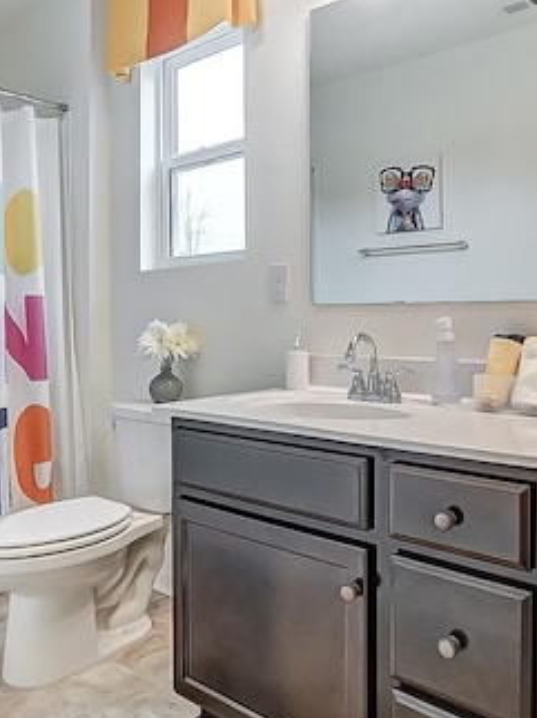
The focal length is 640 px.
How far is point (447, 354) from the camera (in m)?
1.65
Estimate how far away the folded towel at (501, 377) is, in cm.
149.7
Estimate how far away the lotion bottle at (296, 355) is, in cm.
200.4
